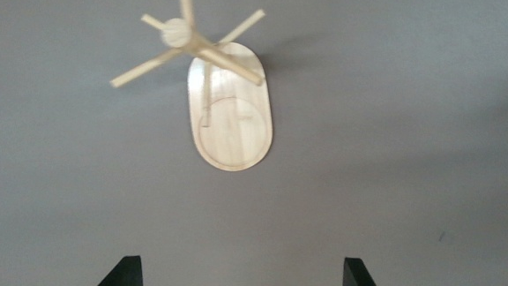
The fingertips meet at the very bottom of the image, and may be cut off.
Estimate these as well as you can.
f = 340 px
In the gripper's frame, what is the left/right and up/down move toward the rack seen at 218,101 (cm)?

You'd move 6.8 centimetres left and 10.4 centimetres up.

